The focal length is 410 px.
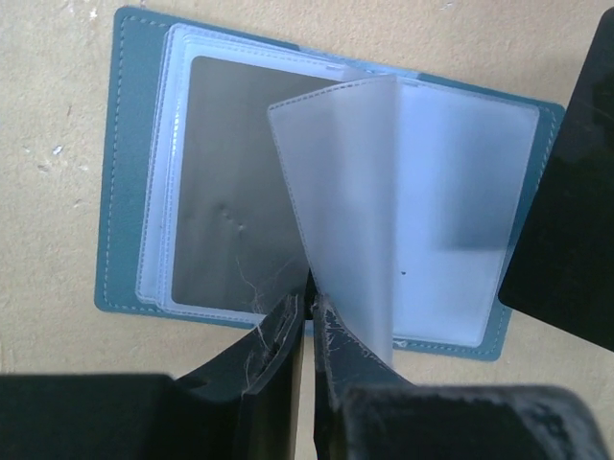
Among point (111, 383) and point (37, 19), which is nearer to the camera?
point (111, 383)

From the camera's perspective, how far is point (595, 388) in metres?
0.178

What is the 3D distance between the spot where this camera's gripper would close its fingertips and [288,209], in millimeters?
34

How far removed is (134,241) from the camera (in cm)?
15.3

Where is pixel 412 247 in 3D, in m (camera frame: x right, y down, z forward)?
(0.041, 0.007, 0.159)

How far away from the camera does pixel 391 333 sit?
155 millimetres

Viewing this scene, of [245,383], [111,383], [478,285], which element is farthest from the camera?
[478,285]

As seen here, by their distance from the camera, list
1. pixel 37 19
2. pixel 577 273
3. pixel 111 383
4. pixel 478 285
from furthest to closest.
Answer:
1. pixel 478 285
2. pixel 37 19
3. pixel 577 273
4. pixel 111 383

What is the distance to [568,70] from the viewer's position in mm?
150

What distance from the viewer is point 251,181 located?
0.148 metres

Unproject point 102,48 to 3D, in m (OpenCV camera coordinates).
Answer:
(-0.068, -0.060, 0.140)

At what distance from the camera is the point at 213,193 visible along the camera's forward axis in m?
0.149

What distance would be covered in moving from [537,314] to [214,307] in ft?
0.366

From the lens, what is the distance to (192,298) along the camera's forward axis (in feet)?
0.518

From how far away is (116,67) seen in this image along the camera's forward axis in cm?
14.2

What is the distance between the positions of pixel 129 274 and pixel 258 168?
62 millimetres

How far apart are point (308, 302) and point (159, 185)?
0.220ft

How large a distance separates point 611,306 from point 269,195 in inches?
4.30

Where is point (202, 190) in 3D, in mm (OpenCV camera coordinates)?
(-37, -14, 149)

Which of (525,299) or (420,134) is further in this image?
(420,134)

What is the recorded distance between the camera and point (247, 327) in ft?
0.530

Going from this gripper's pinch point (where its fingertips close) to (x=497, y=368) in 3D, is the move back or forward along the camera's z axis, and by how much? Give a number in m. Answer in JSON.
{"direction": "forward", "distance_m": 0.024}

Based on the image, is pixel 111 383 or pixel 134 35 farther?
pixel 134 35

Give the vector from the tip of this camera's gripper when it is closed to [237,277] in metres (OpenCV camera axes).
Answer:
(-0.026, -0.009, 0.007)

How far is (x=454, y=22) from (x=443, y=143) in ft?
0.140

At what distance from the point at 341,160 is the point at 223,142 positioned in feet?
0.137

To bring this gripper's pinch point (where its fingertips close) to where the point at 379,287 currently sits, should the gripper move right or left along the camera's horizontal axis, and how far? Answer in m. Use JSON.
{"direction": "right", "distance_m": 0.026}
